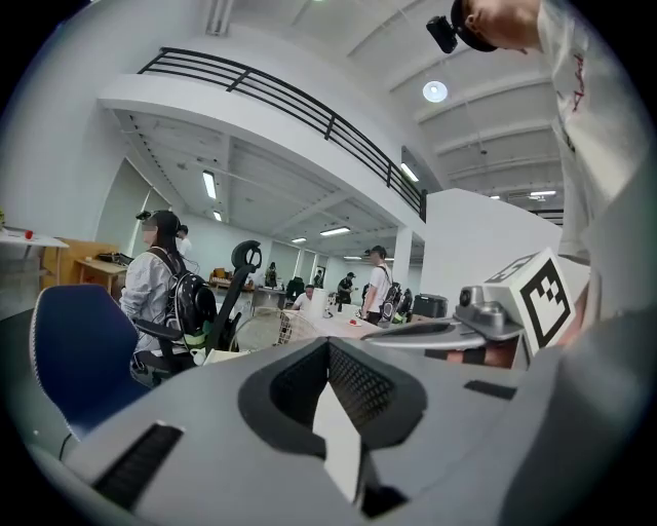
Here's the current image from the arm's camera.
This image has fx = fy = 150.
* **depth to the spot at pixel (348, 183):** 2.02 m
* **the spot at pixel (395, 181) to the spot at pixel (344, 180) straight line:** 1.72 m
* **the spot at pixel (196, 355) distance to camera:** 0.56 m
